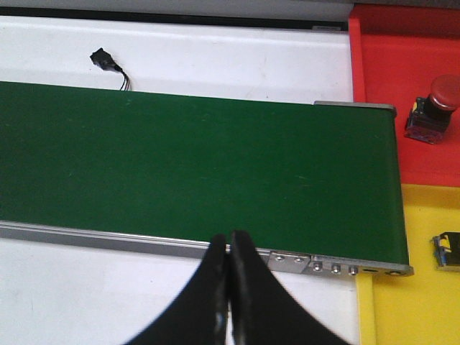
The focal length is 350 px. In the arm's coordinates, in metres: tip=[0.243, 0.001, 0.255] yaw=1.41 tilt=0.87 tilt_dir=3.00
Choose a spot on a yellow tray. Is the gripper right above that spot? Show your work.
Yellow tray: at (409, 302)
Where the gripper would land: (241, 319)
Error right in the picture ≈ 0.154 m
Error up in the picture ≈ 0.019 m
Picture right, in the arm's axes = (cos(yaw), sin(yaw)) = (cos(1.41), sin(1.41)) = (0.160, 0.987)
Picture up, in the arm's axes = (-sin(yaw), cos(yaw)) = (-0.987, 0.160)
Move = error right × picture right + error up × picture up = 0.154 × (0.160, 0.987) + 0.019 × (-0.987, 0.160) = (0.006, 0.155) m
Target = tip + move = (0.243, 0.001) + (0.006, 0.155) = (0.249, 0.156) m
Distance to move = √(0.006² + 0.155²) = 0.155 m
Lined up (within 0.02 m)? 0.155 ≥ 0.02, so no
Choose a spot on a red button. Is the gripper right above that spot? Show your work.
Red button: at (433, 108)
Where the gripper would land: (241, 319)
Error right in the picture ≈ 0.198 m
Error up in the picture ≈ 0.192 m
Picture right, in the arm's axes = (cos(yaw), sin(yaw)) = (cos(1.41), sin(1.41)) = (0.160, 0.987)
Picture up, in the arm's axes = (-sin(yaw), cos(yaw)) = (-0.987, 0.160)
Move = error right × picture right + error up × picture up = 0.198 × (0.160, 0.987) + 0.192 × (-0.987, 0.160) = (-0.158, 0.226) m
Target = tip + move = (0.243, 0.001) + (-0.158, 0.226) = (0.085, 0.227) m
Distance to move = √((-0.158)² + 0.226²) = 0.276 m
Lined up (within 0.02 m)? 0.276 ≥ 0.02, so no
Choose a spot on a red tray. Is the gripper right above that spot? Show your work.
Red tray: at (388, 71)
Where the gripper would land: (241, 319)
Error right in the picture ≈ 0.192 m
Error up in the picture ≈ 0.289 m
Picture right, in the arm's axes = (cos(yaw), sin(yaw)) = (cos(1.41), sin(1.41)) = (0.160, 0.987)
Picture up, in the arm's axes = (-sin(yaw), cos(yaw)) = (-0.987, 0.160)
Move = error right × picture right + error up × picture up = 0.192 × (0.160, 0.987) + 0.289 × (-0.987, 0.160) = (-0.255, 0.236) m
Target = tip + move = (0.243, 0.001) + (-0.255, 0.236) = (-0.012, 0.237) m
Distance to move = √((-0.255)² + 0.236²) = 0.347 m
Lined up (within 0.02 m)? 0.347 ≥ 0.02, so no
